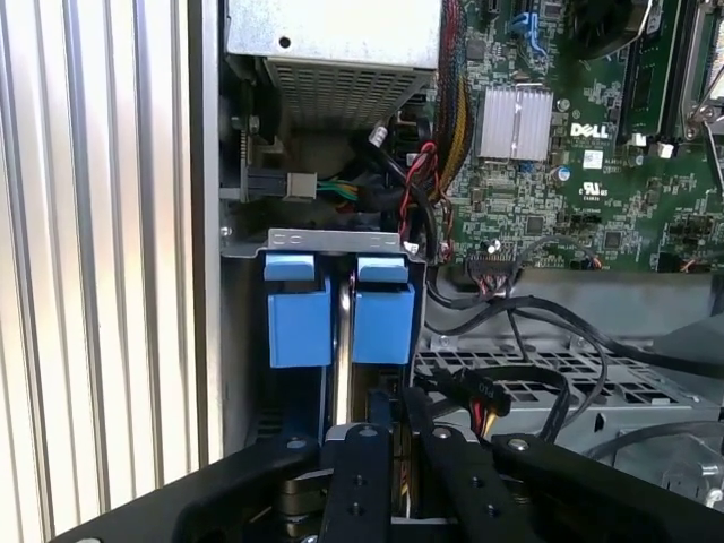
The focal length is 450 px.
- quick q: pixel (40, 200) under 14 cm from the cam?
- nope
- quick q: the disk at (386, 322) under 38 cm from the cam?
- yep
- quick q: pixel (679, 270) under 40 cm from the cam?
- yep
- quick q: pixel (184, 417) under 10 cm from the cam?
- nope
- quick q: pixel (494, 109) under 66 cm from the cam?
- yep
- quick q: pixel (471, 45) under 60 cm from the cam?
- yep
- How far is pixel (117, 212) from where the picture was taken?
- It's roughly 29.3 cm from the lens.
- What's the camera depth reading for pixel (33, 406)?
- Somewhere near 31.1 cm.
